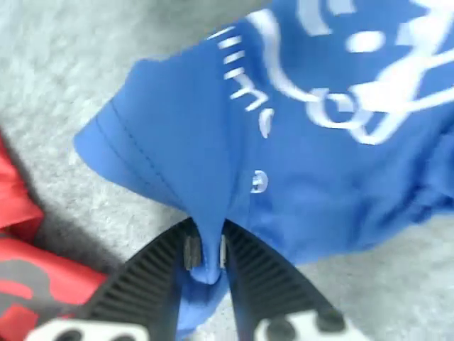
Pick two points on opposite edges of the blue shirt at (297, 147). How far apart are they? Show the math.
Actual span ≈ 14.1 cm
Endpoints: (239, 20), (344, 251)
Apparent span = √((344 - 239)² + (251 - 20)²) = 254 px
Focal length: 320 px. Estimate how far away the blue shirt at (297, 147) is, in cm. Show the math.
Distance = focal length × actual span / apparent span = 320 × 14.1 / 254 = 17.8 cm
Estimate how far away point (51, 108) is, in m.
0.165
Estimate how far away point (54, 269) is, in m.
0.175
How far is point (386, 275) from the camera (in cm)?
21.8
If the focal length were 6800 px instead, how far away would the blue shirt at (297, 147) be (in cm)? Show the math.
Distance = focal length × actual span / apparent span = 6800 × 14.1 / 254 = 377.5 cm
